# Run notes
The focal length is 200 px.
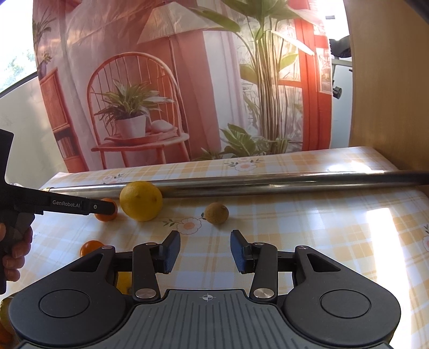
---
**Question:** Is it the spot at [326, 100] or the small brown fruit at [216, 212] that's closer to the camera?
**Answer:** The small brown fruit at [216, 212] is the nearer one.

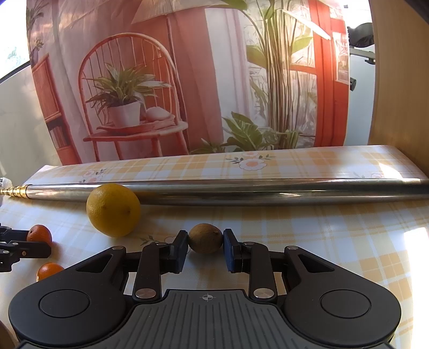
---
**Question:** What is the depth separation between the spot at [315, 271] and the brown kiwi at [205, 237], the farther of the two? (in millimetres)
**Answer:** Estimated 64 mm.

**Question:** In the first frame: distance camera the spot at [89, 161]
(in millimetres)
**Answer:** The camera is 839 mm from the spot at [89, 161].

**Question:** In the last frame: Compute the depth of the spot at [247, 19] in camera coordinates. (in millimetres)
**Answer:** It's 375 mm away.

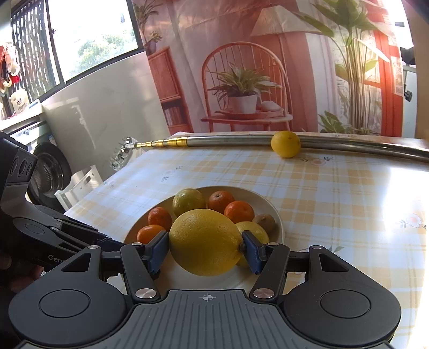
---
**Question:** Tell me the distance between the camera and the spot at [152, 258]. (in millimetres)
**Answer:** Roughly 94 mm.

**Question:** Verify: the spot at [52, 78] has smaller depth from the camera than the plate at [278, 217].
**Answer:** no

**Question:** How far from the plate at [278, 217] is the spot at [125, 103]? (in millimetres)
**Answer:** Estimated: 1378 mm.

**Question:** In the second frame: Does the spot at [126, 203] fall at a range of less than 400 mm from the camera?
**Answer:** yes

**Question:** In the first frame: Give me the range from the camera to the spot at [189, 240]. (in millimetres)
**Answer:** Maybe 227 mm.

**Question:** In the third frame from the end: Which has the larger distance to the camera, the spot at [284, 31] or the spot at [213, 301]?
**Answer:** Farther: the spot at [284, 31]

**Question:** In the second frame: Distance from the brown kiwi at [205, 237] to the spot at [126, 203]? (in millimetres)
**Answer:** Best guess: 86 mm.

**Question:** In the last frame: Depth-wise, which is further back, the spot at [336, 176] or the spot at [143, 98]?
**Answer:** It's the spot at [143, 98].

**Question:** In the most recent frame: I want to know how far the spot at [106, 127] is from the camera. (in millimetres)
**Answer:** 1302 mm from the camera.

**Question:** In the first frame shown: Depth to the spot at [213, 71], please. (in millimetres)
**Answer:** Close to 549 mm.

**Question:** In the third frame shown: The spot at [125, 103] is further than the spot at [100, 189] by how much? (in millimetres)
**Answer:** About 777 mm further away.

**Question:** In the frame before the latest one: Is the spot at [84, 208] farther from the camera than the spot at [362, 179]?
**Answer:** yes

